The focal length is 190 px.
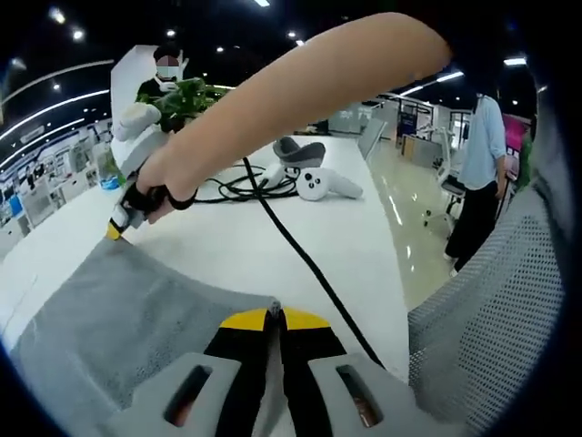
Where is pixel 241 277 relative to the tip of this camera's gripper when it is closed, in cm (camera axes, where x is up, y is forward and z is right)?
(-1.3, 8.4, -4.4)

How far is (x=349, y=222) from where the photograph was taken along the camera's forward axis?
30.7 centimetres

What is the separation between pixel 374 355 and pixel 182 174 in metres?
0.231

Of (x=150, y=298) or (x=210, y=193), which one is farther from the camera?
(x=210, y=193)

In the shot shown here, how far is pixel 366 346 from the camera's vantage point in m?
0.131

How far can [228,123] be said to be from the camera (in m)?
0.121

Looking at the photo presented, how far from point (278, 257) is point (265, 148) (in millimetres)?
749

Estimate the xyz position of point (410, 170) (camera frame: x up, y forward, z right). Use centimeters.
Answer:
(116.1, 361.6, 293.8)

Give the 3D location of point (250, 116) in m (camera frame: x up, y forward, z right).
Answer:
(0.072, 0.117, -0.022)

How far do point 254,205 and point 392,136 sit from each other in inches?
250.67

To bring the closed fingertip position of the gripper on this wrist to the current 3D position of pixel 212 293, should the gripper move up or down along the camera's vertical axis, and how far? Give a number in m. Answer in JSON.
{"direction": "down", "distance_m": 0.026}

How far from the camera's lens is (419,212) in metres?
2.116

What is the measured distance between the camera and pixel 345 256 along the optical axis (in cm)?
23.8

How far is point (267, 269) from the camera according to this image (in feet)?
0.724

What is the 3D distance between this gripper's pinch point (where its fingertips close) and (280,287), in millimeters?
75

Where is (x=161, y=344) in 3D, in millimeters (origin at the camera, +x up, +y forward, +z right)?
(-114, 123, -112)

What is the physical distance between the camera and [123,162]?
0.494 feet

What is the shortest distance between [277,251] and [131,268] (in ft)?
0.699

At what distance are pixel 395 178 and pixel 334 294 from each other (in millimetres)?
3755

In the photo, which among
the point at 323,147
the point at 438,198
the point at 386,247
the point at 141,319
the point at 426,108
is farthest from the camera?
the point at 426,108

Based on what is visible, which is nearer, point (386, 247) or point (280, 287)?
point (280, 287)

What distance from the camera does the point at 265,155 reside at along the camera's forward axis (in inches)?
29.16

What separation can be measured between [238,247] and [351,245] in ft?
0.511

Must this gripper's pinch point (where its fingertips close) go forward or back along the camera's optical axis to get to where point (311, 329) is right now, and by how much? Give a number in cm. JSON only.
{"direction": "back", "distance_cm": 4.1}

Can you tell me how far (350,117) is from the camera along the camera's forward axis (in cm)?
507.6

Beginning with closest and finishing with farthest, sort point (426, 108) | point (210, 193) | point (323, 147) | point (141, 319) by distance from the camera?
point (141, 319)
point (210, 193)
point (323, 147)
point (426, 108)
